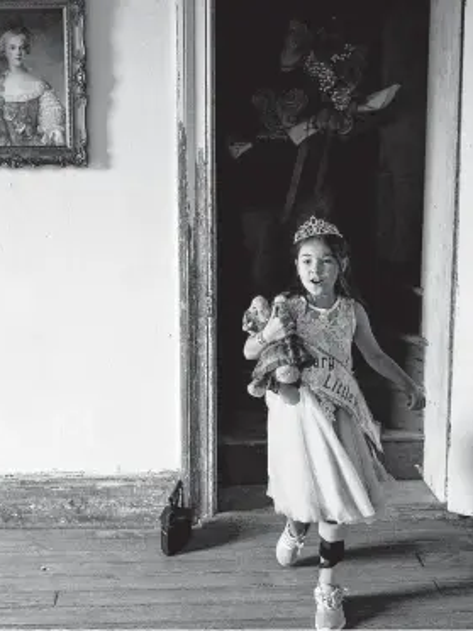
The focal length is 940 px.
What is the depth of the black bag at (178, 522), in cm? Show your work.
Edges: (177, 480), (177, 554)
Physical size ≈ 28.4 cm
Size in the image = 554 - 480 = 74 px
Depth = focal length * physical size / size in the image = 940 * 28.4 / 74 = 360.8 cm
